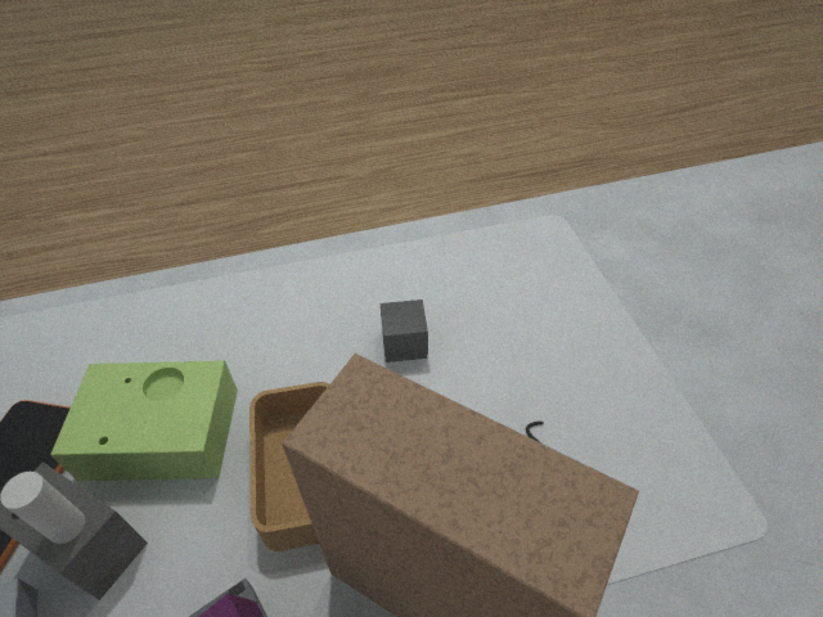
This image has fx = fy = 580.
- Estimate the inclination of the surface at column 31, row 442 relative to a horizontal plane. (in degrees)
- approx. 0 deg
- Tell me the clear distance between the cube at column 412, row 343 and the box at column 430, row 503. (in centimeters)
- approx. 13 centimeters
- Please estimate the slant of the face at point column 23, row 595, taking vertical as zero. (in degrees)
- approx. 0 deg
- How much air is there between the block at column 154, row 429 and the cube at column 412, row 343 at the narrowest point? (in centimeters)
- approx. 13 centimeters
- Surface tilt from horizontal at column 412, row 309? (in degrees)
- approx. 0 deg
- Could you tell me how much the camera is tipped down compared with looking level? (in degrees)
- approx. 49 deg
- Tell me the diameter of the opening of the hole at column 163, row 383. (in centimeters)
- approx. 3 centimeters
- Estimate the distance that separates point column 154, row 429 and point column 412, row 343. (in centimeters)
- approx. 21 centimeters
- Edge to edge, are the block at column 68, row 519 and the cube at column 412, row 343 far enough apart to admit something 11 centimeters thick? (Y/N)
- Y
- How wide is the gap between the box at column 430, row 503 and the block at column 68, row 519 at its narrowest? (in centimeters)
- approx. 13 centimeters
